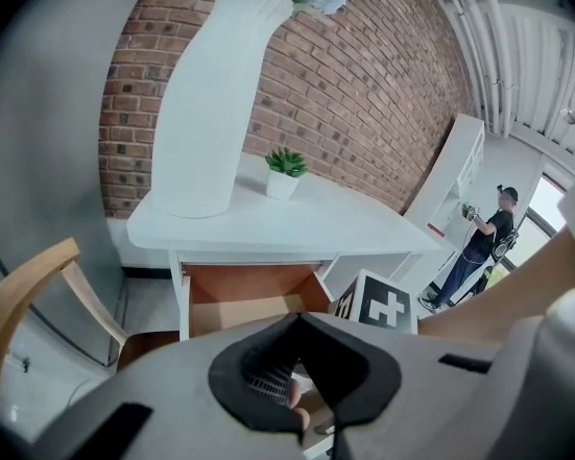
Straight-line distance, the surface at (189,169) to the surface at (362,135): 0.962 meters.
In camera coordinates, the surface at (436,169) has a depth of 1.075 meters.
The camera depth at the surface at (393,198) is 1.239 meters.
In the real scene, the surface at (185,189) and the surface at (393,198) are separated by 1.543 meters, point to point.
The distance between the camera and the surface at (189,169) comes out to 0.127 meters.
